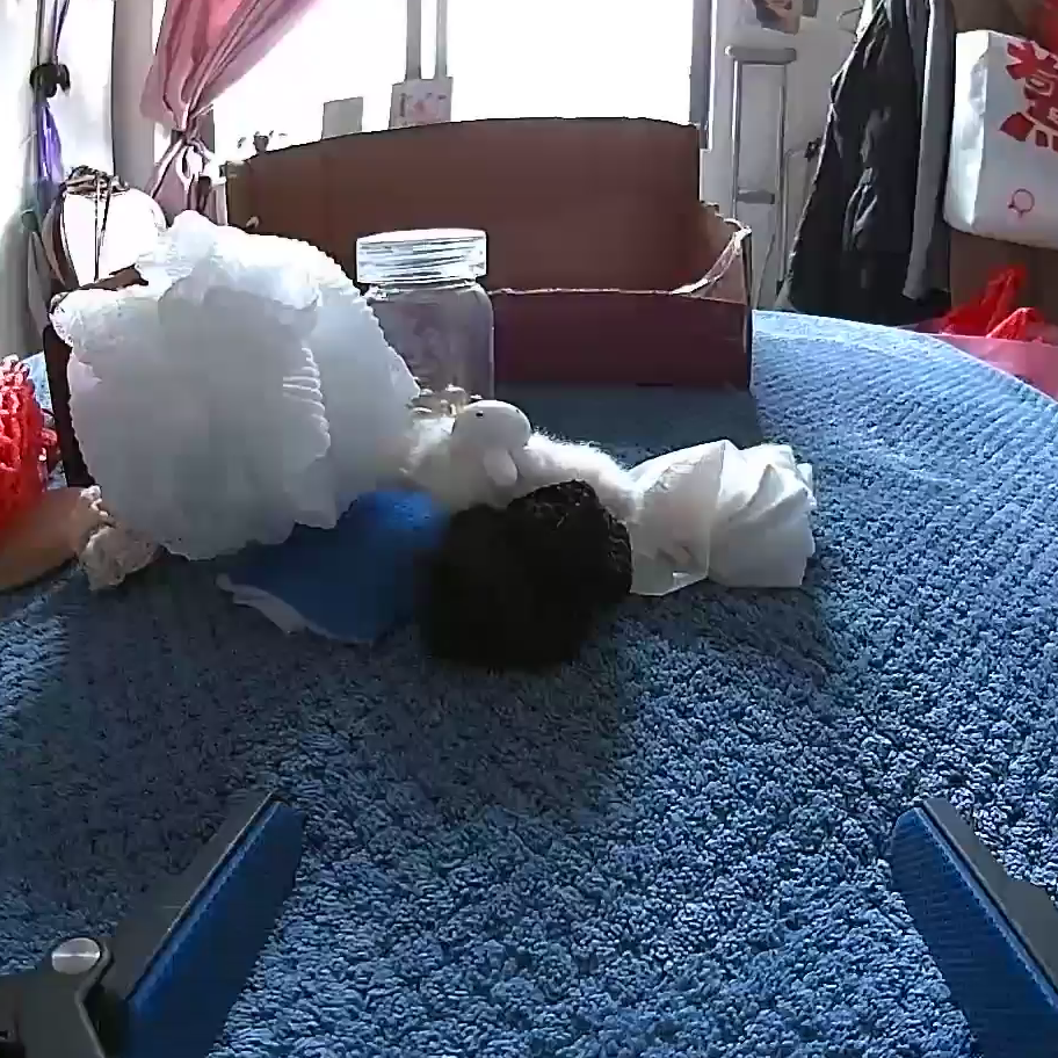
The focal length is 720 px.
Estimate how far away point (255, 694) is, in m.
0.134
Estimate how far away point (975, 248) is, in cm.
90.3
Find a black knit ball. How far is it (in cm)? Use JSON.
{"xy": [524, 575], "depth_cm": 13.4}
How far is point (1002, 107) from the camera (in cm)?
69.6
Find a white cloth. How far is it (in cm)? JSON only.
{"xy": [733, 517], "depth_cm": 16.2}
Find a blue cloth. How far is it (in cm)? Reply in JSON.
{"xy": [356, 570], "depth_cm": 15.8}
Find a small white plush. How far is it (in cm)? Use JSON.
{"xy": [484, 442], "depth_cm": 14.0}
